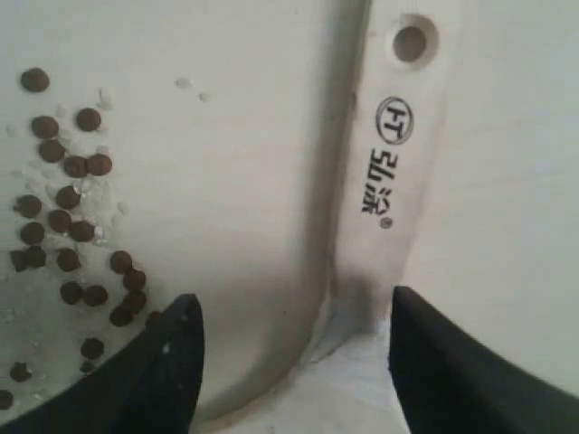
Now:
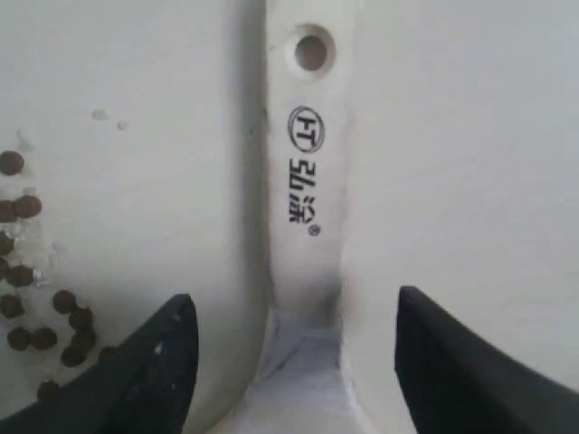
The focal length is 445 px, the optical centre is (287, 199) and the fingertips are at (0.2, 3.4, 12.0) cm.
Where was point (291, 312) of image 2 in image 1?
[349, 301]
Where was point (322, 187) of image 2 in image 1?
[401, 181]
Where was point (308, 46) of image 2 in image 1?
[407, 37]
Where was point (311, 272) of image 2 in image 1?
[375, 264]
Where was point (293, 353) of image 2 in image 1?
[344, 341]
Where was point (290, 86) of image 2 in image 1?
[385, 75]
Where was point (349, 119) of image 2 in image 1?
[440, 115]
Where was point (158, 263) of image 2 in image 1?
[218, 235]
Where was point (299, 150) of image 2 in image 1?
[384, 141]
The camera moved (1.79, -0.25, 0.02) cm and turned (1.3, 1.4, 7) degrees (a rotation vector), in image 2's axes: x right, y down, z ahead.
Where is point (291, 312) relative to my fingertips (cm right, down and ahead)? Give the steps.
In image 1: (349, 301)
Lens distortion: small
Without the rotation = (349, 301) rotated by (-1.3, -1.4, -7) degrees = (351, 304)
Parallax in x = 351 - 291 = 60 px
Pixels from centre = 351 - 287 = 64 px
Depth = (focal length * move right - pixels from centre * move ahead) / parallax = (445 * 1.79 - 64 * 0.02) / 60 = (796.55 - 1.28) / 60 = 795.27 / 60 = 13.3 cm
Right of the camera = (x - centre x) * depth / focal length = (291 - 287) * 13.3 / 445 = 0.1 cm
Down from the camera = (y - centre y) * depth / focal length = (312 - 199) * 13.3 / 445 = 3.4 cm
From the fingertips = (right, down, depth) - fingertips = (0.1, 3.4, 13.3) - (0.2, 3.4, 12.0) = (-0.1, 0.0, 1.3) cm
Is that point where the fingertips would close? maybe
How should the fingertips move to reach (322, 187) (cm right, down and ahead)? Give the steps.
In image 1: (401, 181)
Lens distortion: small
Without the rotation = (401, 181) rotated by (-1.3, -1.4, -7) degrees = (387, 178)
Parallax in x = 387 - 322 = 65 px
Pixels from centre = 387 - 287 = 100 px
Depth = (focal length * move right - pixels from centre * move ahead) / parallax = (445 * 1.79 - 100 * 0.02) / 65 = (796.55 - 2) / 65 = 794.55 / 65 = 12.2 cm
Right of the camera = (x - centre x) * depth / focal length = (322 - 287) * 12.2 / 445 = 1.0 cm
Down from the camera = (y - centre y) * depth / focal length = (187 - 199) * 12.2 / 445 = -0.3 cm
From the fingertips = (right, down, depth) - fingertips = (1.0, -0.3, 12.2) - (0.2, 3.4, 12.0) = (0.8, -3.7, 0.2) cm
Is that point where the fingertips would close? no
